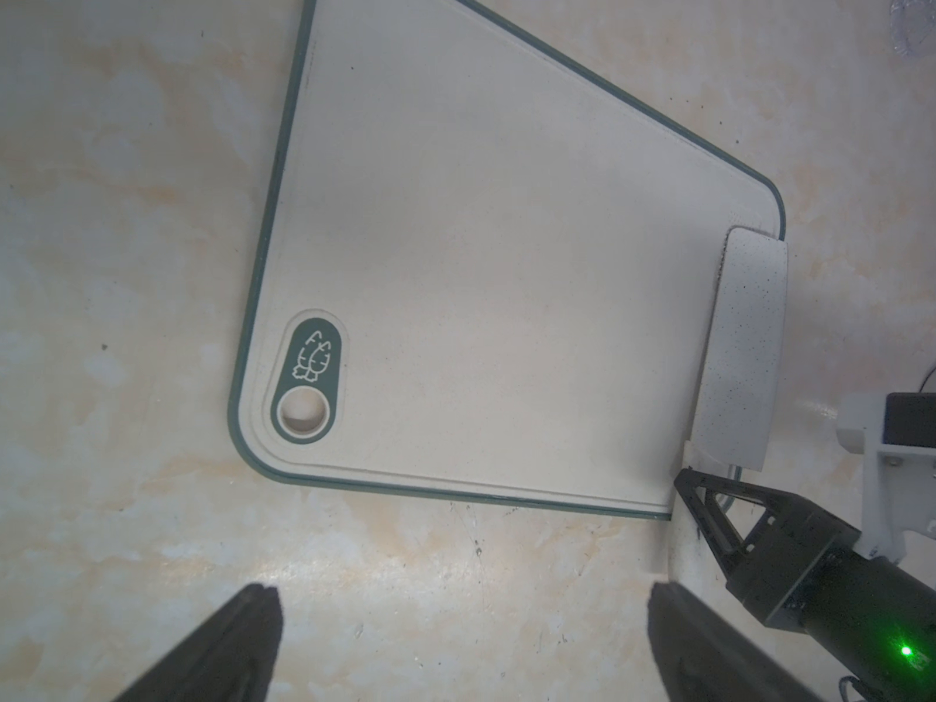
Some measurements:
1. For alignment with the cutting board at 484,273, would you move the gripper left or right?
right
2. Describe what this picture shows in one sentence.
A pale cutting board with a green rim lies on a mottled cream surface, while a black robot gripper at the right is at a white speckled blade-like object along the board's edge.
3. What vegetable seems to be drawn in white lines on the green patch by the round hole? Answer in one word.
Carrots
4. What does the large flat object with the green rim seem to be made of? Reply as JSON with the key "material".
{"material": "plastic"}
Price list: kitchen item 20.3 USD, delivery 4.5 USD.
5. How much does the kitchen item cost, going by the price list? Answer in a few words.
20.3 USD
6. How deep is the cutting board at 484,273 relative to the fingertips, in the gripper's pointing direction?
19.0 centimetres
